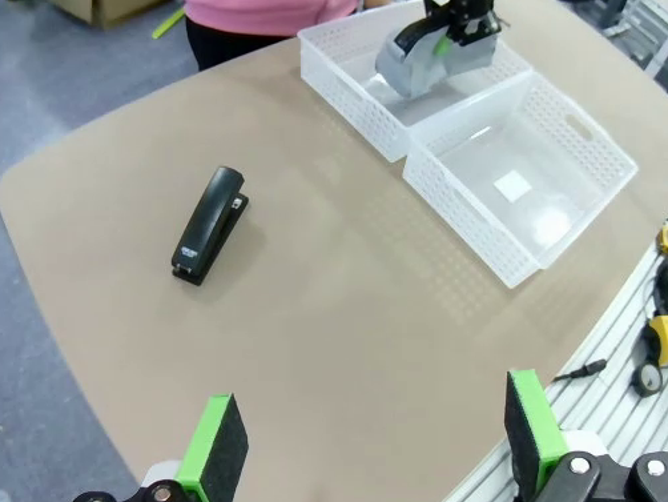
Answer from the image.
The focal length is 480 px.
In this photo, does the surface at (x=354, y=117) lie less than 30 cm from the point the shot was taken from? Answer in JSON. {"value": false}
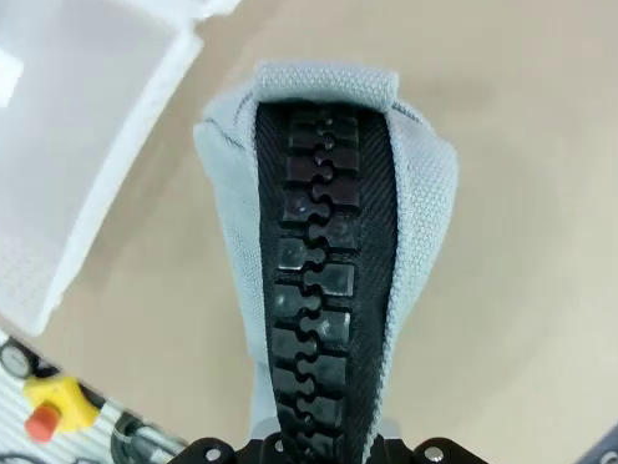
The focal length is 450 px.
In this photo, does the surface at (x=303, y=406) lie less than 10 cm from the point the shot was taken from? Answer in JSON. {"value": true}
